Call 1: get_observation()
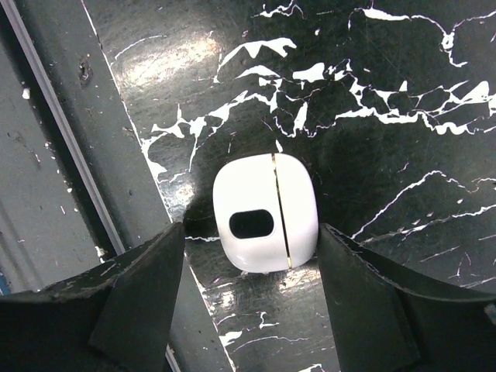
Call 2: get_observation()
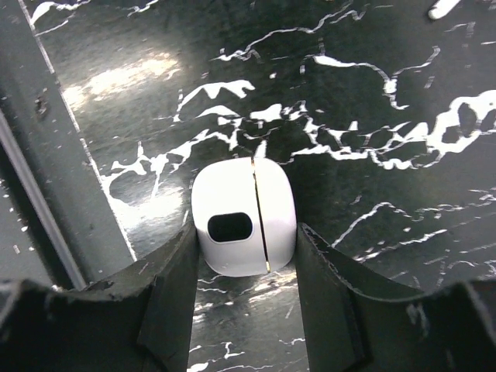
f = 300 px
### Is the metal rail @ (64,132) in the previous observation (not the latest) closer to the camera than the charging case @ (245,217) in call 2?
no

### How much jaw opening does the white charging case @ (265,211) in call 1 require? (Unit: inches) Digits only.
1.7

